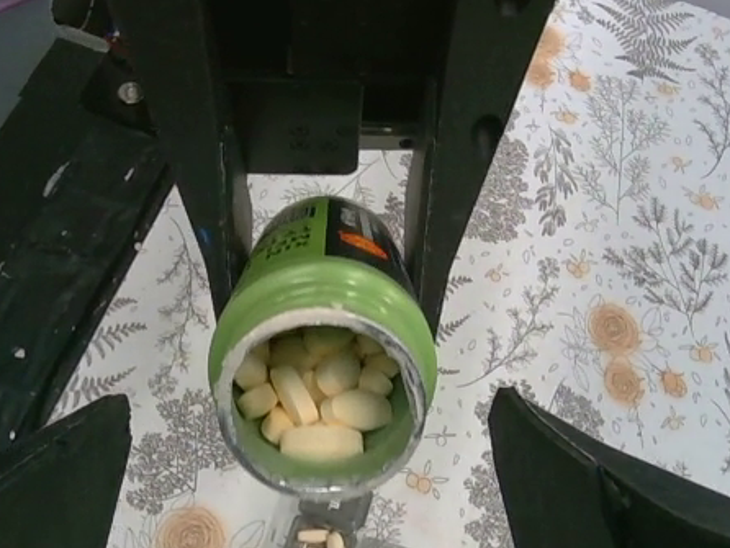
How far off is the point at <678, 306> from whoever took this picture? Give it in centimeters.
49.8
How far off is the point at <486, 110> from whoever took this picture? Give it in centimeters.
16.5
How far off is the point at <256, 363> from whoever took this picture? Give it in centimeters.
12.7
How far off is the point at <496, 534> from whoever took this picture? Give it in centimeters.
39.3
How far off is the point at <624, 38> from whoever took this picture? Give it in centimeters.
62.4
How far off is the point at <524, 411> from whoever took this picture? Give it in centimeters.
13.0
